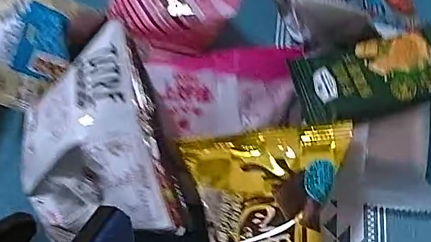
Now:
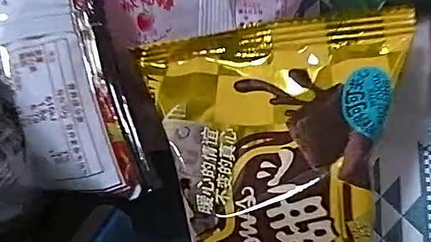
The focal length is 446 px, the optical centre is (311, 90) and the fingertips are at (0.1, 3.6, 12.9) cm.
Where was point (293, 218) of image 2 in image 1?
out of view
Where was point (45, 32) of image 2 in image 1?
[123, 131]
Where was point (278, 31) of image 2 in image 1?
[268, 133]
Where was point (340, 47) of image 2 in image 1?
[306, 145]
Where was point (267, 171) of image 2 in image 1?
[259, 219]
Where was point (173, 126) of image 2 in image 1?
[204, 191]
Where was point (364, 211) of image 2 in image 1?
out of view
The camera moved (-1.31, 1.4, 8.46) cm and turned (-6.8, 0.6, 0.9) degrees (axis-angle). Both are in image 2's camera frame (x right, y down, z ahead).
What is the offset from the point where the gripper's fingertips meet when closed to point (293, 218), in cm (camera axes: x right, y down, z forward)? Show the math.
Match in image 1: out of view, so can't triangulate
Depth by eye ≈ 11.3 cm
Right of the camera ≈ -0.5 cm
Down from the camera ≈ 3.4 cm
From the fingertips = (right, down, depth) − fingertips = (-0.5, 3.4, 11.3) − (0.1, 3.6, 12.9) = (-0.6, -0.2, -1.6) cm
Between the fingers? yes
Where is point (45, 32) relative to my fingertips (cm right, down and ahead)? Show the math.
Match in image 1: (123, 131)
Lens distortion: too large to triangulate
Depth by eye ≈ 11.0 cm
Right of the camera ≈ -7.6 cm
Down from the camera ≈ -1.6 cm
From the fingertips = (right, down, depth) − fingertips = (-7.6, -1.6, 11.0) − (0.1, 3.6, 12.9) = (-7.7, -5.2, -1.9) cm
Between the fingers? no
